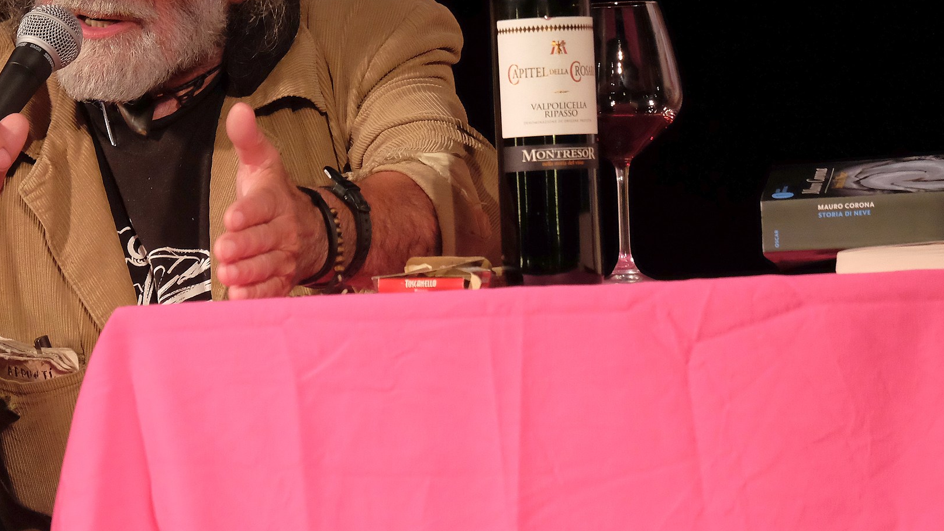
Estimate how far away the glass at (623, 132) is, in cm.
871.0
